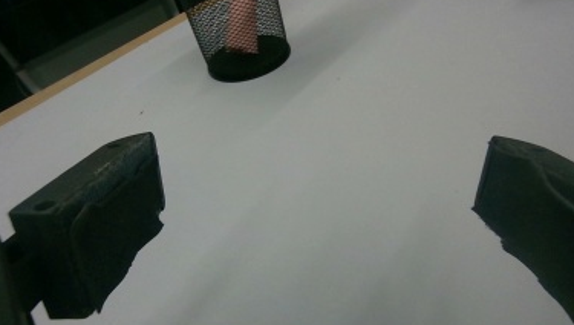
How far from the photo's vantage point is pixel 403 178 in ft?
0.599

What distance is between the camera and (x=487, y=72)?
0.772ft

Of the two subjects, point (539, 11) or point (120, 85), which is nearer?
point (539, 11)

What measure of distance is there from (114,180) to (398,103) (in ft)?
0.661

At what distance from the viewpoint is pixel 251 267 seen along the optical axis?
6.44 inches

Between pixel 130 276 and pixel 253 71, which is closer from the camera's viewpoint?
pixel 130 276

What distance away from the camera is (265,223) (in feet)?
0.595

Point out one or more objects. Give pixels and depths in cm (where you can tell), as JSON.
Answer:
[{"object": "black mesh cup", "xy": [239, 29]}, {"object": "tabletop", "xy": [354, 154], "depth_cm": 20.5}]

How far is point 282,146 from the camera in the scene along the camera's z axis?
22.4 centimetres

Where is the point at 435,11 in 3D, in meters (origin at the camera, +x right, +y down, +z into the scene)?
(0.147, -0.149, 0.322)

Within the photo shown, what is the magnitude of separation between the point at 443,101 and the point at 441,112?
0.039 feet

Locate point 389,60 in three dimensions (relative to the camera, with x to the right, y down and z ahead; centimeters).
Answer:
(8.6, -8.5, 27.4)

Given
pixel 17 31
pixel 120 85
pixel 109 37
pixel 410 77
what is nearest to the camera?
pixel 410 77

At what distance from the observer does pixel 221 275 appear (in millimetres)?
164

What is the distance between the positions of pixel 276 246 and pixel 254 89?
16.0cm

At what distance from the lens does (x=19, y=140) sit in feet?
1.027

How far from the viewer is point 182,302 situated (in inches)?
6.22

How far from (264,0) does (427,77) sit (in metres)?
0.146
